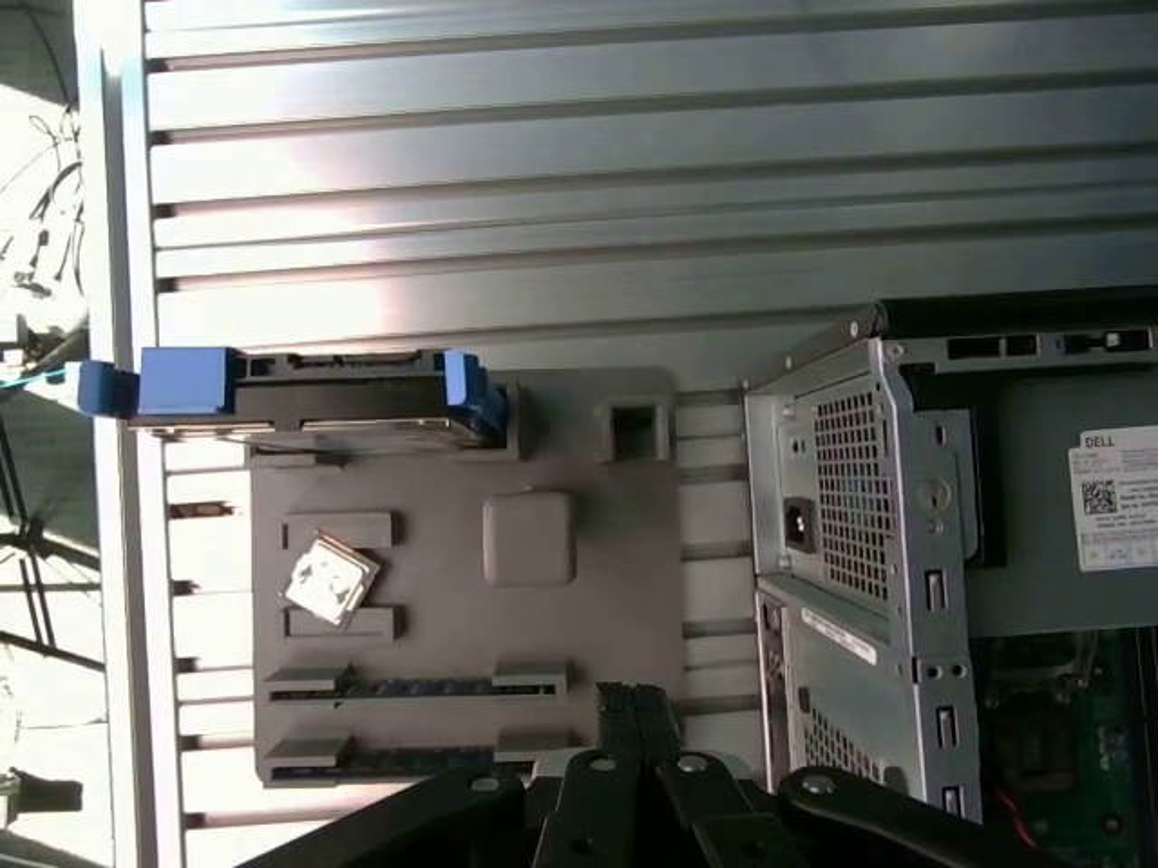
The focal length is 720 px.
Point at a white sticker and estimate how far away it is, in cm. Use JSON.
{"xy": [1120, 498], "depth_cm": 21.6}
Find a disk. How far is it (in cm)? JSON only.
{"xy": [346, 387], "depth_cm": 21.8}
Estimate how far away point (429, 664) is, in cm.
36.3
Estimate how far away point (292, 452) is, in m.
0.328
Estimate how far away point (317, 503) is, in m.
0.365
